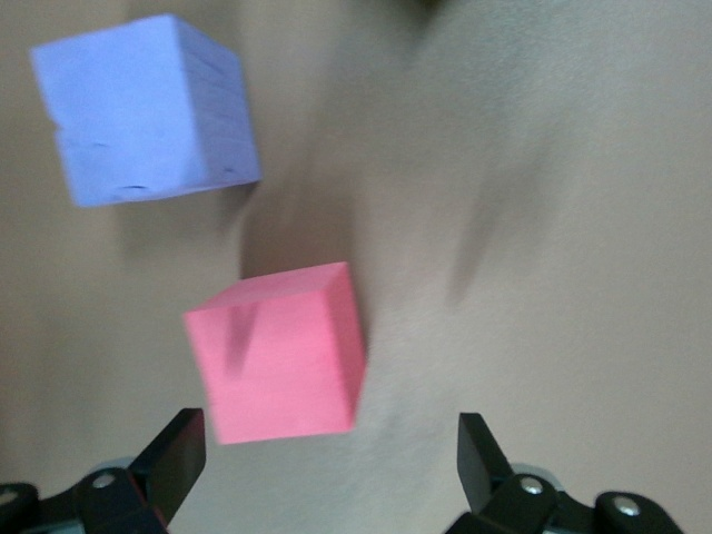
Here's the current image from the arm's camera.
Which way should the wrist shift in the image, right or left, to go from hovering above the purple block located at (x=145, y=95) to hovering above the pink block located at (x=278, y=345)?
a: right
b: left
a
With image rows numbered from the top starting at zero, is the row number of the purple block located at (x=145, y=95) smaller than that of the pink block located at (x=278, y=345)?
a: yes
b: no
a
